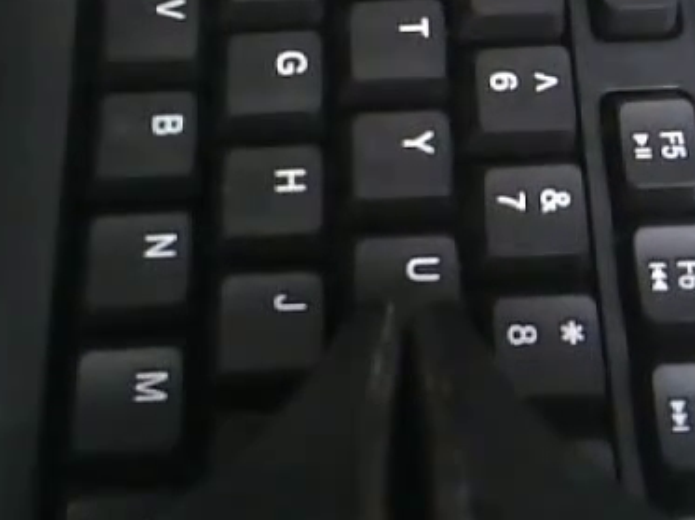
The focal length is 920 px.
Measured from the fingertips in the gripper frame, the keyboard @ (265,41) lies 2.1 cm to the left, 4.1 cm up and 4.0 cm forward.
